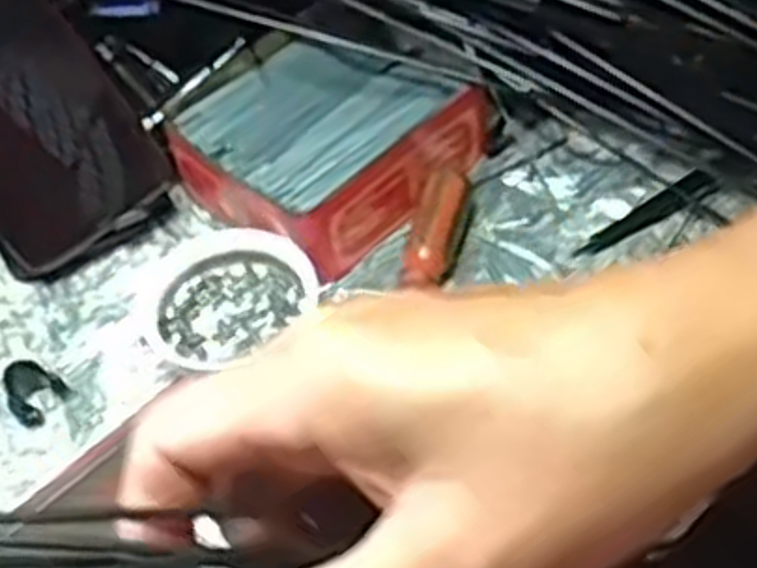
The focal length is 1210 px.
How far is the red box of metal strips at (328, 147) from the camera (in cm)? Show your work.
Edges: (167, 142), (491, 106)
True span ≈ 14.8 cm
Span in pixels = √((491 - 167)² + (142 - 106)²) = 326 px
Depth = focal length × true span / span in pixels = 1210 × 14.8 / 326 = 54.9 cm
